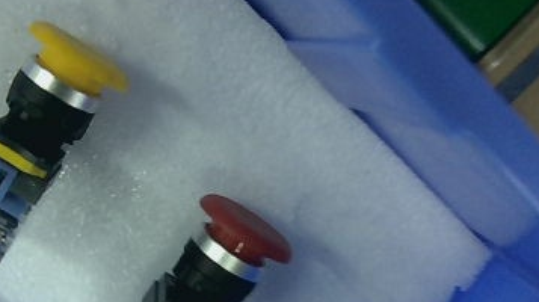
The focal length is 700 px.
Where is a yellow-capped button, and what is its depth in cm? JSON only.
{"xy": [77, 62], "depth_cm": 23.3}
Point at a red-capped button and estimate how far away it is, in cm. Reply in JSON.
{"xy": [237, 228], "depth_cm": 24.7}
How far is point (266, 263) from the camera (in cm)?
27.5
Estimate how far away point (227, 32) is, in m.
0.257
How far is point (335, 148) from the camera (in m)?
0.266
